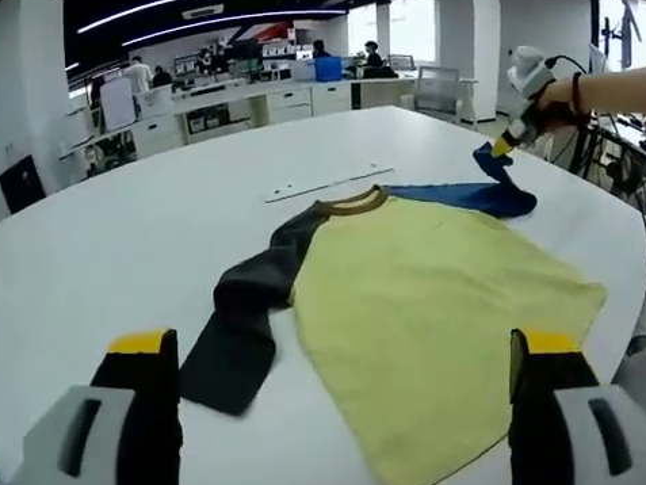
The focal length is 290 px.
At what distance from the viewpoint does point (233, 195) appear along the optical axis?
0.583 m

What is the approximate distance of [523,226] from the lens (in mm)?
397

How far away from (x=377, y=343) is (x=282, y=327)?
104 mm

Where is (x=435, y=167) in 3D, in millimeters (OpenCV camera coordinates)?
(259, -170, 607)

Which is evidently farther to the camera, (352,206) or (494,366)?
(352,206)

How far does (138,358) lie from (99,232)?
2.089 ft

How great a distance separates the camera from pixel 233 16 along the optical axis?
14.978 feet

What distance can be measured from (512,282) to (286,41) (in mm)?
6300

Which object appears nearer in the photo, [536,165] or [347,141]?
[536,165]

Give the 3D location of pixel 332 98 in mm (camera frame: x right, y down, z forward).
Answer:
(73, -1284, 2331)

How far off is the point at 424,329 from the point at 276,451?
186mm

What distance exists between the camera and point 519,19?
8.812ft

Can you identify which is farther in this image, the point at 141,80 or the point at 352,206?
the point at 141,80

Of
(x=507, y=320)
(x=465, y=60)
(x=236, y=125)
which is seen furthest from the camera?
(x=236, y=125)

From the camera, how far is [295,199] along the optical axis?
1.788 feet

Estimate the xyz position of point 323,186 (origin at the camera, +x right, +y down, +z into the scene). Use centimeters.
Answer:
(0.0, -11.5, 57.9)

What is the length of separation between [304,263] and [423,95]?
2.816 m

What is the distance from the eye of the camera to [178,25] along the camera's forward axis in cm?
409.1

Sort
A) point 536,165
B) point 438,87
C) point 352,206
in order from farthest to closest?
point 438,87, point 536,165, point 352,206

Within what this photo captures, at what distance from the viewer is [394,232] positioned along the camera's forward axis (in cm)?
41.6

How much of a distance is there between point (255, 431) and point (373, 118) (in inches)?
41.50

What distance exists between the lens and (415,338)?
0.873 ft

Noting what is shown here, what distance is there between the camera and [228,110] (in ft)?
13.891
